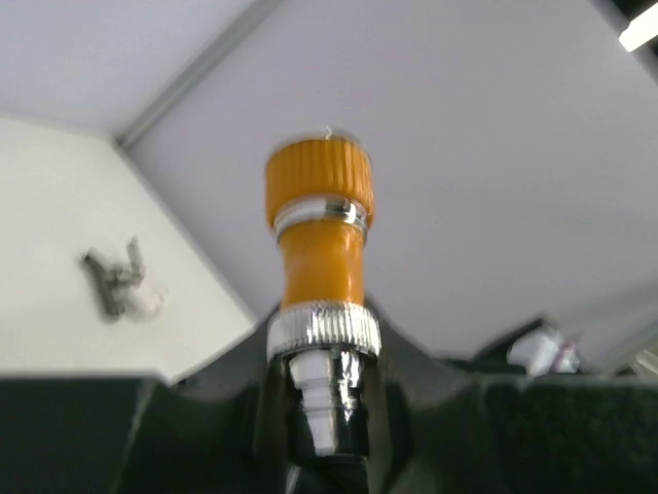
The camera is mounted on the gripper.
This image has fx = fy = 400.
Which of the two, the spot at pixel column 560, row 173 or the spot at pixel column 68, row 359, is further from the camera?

That would be the spot at pixel column 560, row 173.

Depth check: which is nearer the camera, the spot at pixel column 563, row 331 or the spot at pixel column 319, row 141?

The spot at pixel column 319, row 141 is nearer.

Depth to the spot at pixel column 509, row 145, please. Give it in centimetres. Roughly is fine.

I'd estimate 79 cm.

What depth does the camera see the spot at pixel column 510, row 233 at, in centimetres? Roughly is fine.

That's 81 cm.

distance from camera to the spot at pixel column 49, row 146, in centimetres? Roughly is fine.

The camera is 66 cm from the spot at pixel column 49, row 146.

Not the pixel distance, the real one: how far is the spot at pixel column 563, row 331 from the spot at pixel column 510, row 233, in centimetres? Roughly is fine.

I get 23 cm.

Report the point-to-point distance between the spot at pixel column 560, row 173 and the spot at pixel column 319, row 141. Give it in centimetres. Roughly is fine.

About 80 cm, straight-line.

